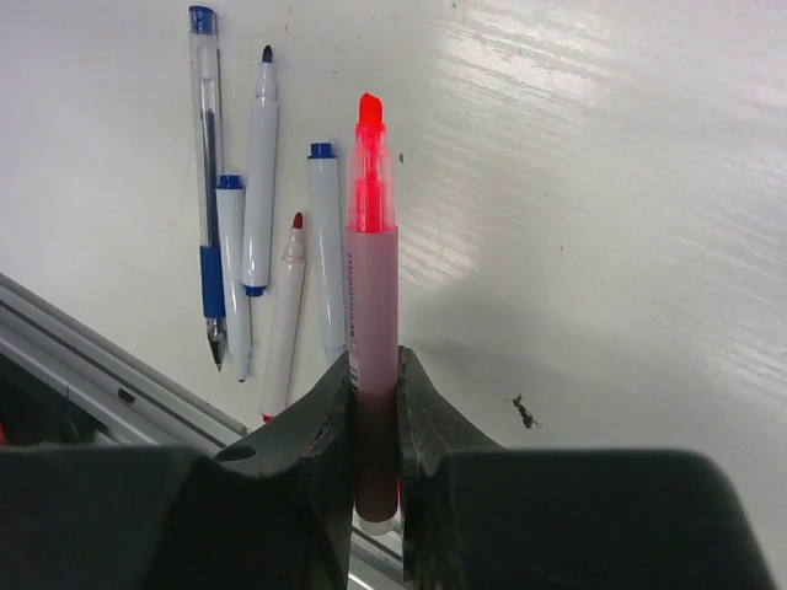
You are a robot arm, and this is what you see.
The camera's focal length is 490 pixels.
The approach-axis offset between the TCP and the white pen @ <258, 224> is 5.4 cm.
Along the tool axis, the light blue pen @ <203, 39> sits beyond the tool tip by 9.6 cm.
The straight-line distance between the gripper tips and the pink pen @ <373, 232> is 6.0 cm.
